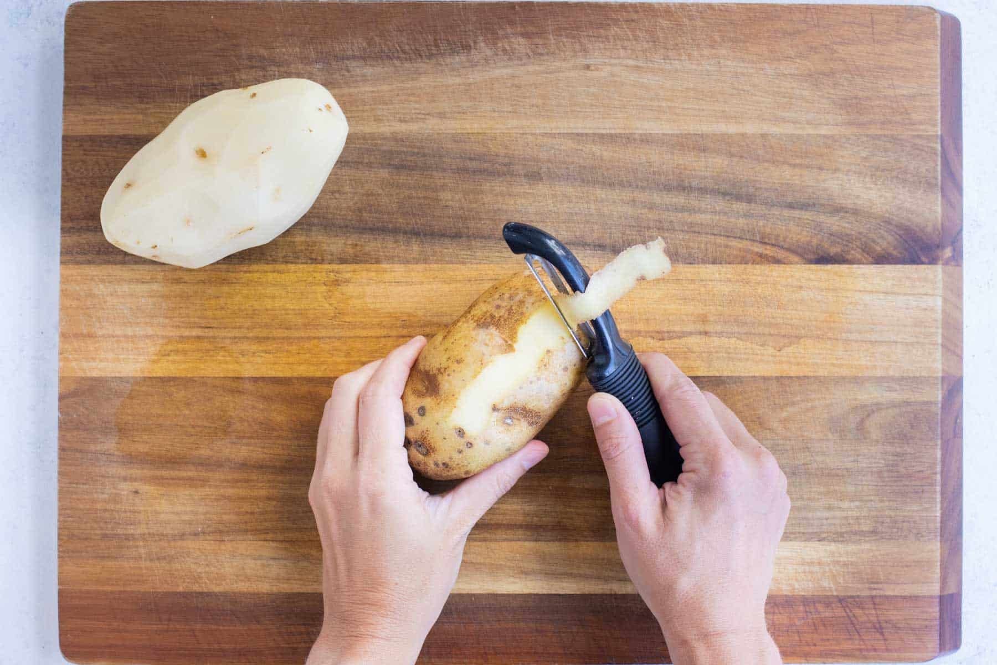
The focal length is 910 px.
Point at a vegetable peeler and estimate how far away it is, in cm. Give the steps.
Location: (602, 347)
Edges: (514, 221), (678, 475)
Size in the image = sqrt((678 - 514)^2 + (475 - 221)^2) = 302 px
Actual size: about 17.5 cm
Depth = focal length * actual size / size in the image = 910 * 17.5 / 302 = 52.7 cm
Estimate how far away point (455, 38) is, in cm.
61.6
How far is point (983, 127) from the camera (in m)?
0.66
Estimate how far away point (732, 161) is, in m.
0.62
